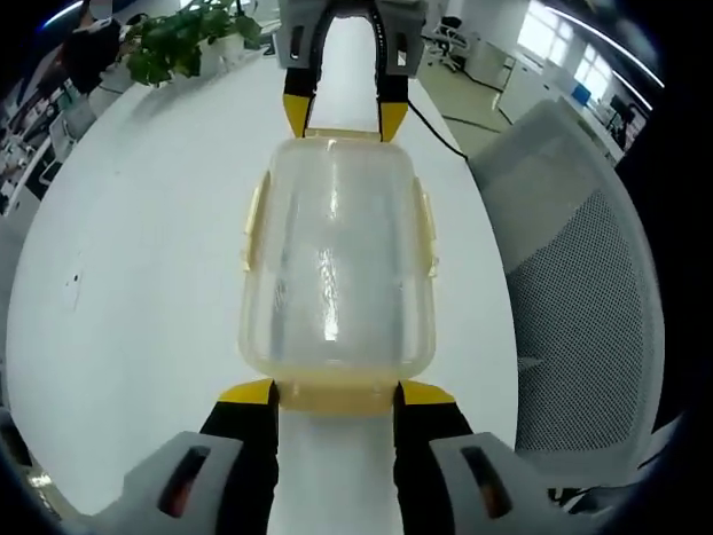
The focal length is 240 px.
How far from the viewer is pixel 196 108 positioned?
33.5cm

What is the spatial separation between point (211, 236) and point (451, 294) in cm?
25.3

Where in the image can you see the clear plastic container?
(336, 256)

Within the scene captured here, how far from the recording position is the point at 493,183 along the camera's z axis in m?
0.293

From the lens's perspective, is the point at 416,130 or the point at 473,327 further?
the point at 416,130

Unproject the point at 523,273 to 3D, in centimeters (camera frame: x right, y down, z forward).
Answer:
(20.9, 0.7, 25.2)

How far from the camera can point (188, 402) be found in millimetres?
156

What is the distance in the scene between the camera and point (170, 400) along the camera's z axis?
152 mm

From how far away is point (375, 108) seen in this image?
0.345m

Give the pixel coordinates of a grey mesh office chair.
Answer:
(582, 278)

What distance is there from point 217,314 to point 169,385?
0.092 meters

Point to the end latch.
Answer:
[336, 396]

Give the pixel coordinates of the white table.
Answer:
(135, 278)

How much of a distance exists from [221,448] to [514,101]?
3.179 m

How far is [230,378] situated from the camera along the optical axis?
0.172 metres

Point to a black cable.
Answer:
[433, 131]

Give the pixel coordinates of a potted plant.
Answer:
[193, 38]

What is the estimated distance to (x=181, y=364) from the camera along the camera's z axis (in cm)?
16.9

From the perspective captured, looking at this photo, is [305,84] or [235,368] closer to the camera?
[305,84]

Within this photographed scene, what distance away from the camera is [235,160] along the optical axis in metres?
0.270

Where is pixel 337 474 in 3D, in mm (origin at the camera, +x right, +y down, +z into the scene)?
(-13, 173, 147)

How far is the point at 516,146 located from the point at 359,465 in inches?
15.80

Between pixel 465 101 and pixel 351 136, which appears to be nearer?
pixel 351 136
